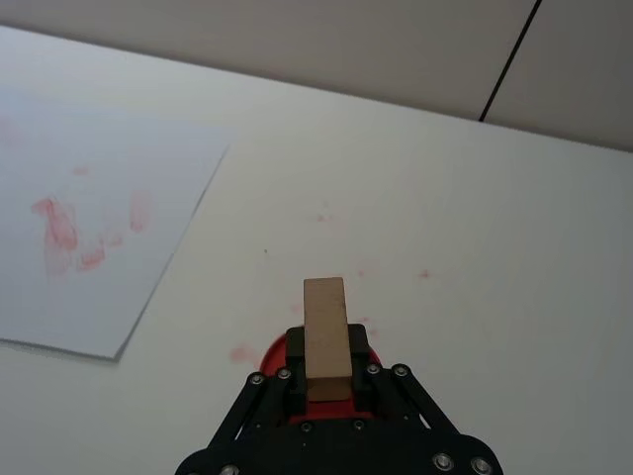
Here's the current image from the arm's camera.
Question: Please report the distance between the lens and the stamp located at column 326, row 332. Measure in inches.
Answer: 6.2in

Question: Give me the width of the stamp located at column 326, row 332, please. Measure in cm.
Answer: 1.7cm

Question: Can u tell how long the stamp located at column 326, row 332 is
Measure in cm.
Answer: 4.9cm

